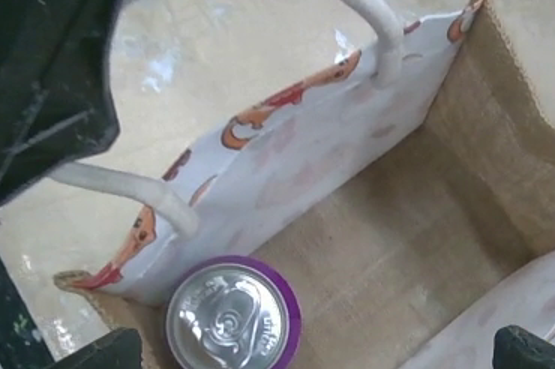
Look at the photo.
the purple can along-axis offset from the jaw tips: 0.063 metres
